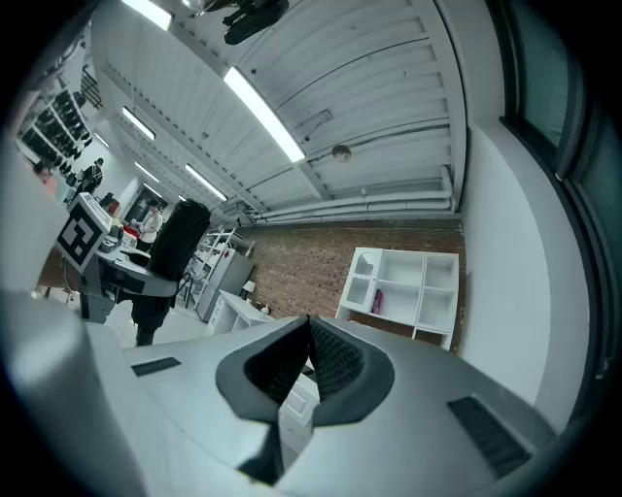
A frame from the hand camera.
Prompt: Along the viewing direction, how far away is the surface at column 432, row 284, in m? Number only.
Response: 1.131

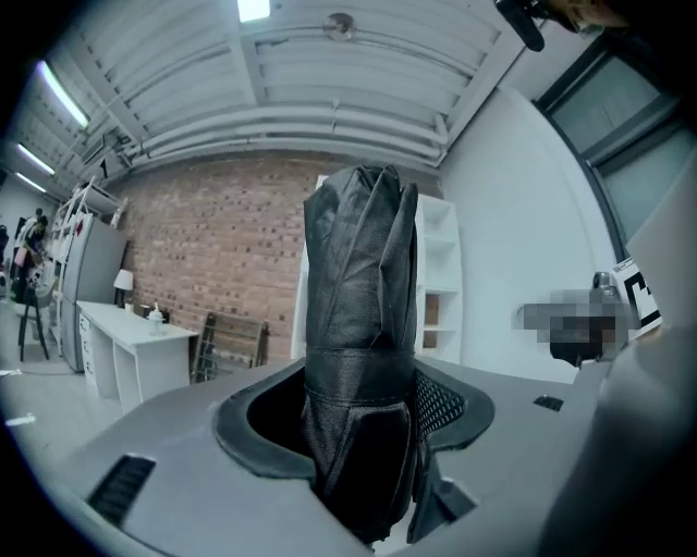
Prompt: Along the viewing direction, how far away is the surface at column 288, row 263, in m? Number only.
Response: 1.143

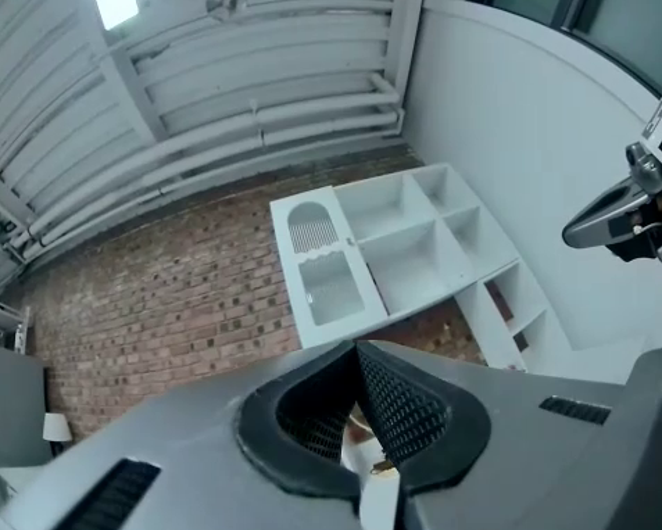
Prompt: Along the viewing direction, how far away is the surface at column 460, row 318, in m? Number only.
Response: 0.959

